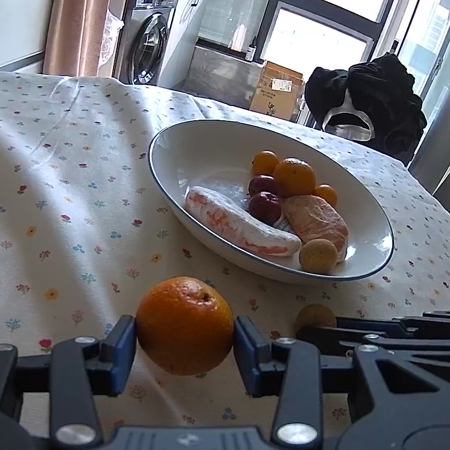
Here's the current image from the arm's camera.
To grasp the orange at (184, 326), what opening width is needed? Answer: 3.9 cm
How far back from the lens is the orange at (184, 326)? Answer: 13.4 cm
